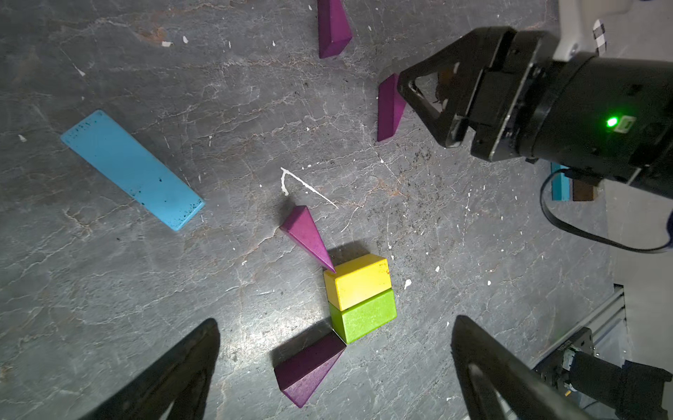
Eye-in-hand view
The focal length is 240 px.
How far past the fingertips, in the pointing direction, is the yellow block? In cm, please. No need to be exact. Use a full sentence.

Only counting the approach direction, the yellow block is forward of the fingertip plane by 10 cm.

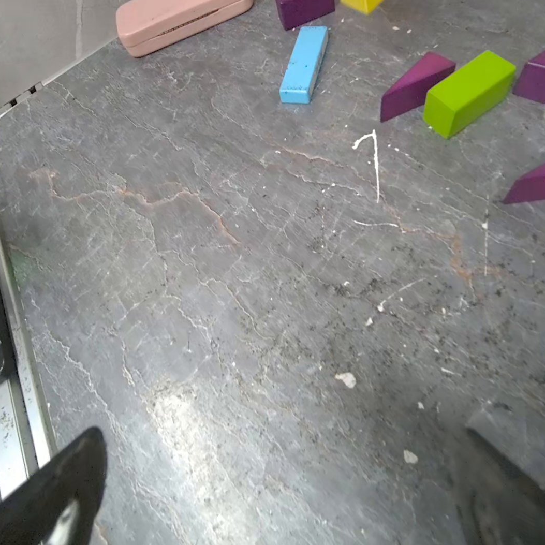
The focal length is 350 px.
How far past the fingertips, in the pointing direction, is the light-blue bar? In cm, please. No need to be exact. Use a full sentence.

Only counting the approach direction, the light-blue bar is forward of the fingertip plane by 33 cm.

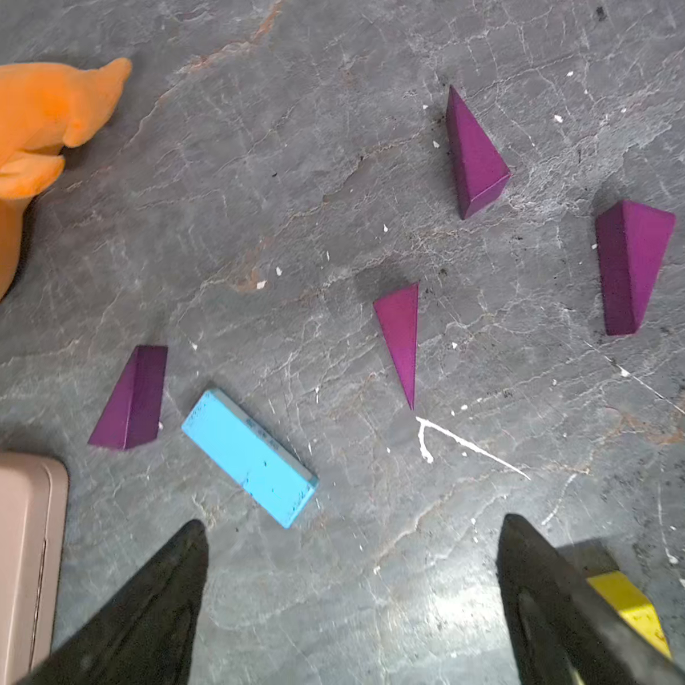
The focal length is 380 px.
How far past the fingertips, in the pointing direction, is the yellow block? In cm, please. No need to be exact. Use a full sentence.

Only counting the approach direction, the yellow block is forward of the fingertip plane by 6 cm.

